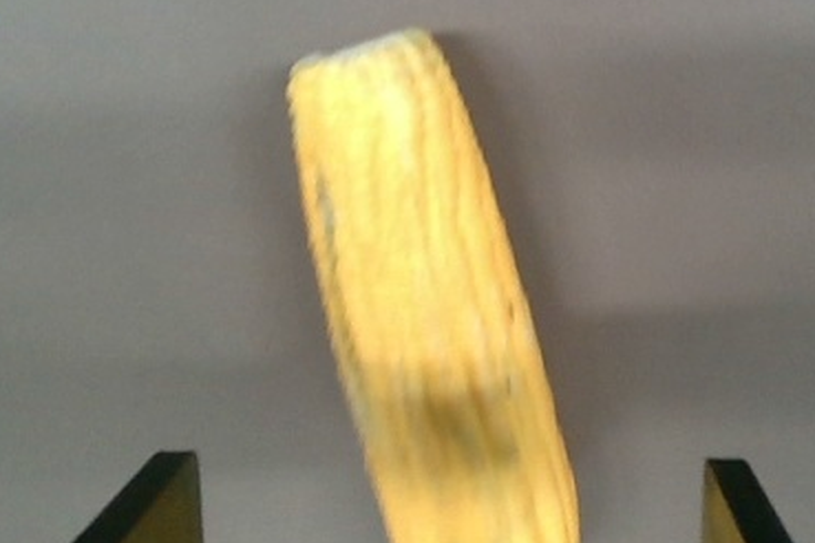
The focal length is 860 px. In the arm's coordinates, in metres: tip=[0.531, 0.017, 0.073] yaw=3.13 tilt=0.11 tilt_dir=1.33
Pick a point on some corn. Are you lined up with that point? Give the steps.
Corn: at (418, 283)
Spot straight below the gripper: (471, 389)
Gap right in the picture ≈ -0.011 m
Gap up in the picture ≈ 0.026 m
Picture right, in the arm's axes = (cos(yaw), sin(yaw)) = (cos(3.13), sin(3.13)) = (-1.000, 0.012)
Picture up, in the arm's axes = (-sin(yaw), cos(yaw)) = (-0.012, -1.000)
Move = gap right * picture right + gap up * picture up = -0.011 * (-1.000, 0.012) + 0.026 * (-0.012, -1.000) = (0.011, -0.026) m
New position = tip + move = (0.531, 0.017) + (0.011, -0.026) = (0.542, -0.009) m
Distance to move = sqrt(0.011^2 + (-0.026)^2) = 0.028 m
Lined up (within 0.02 m)? 0.028 >= 0.02, so no
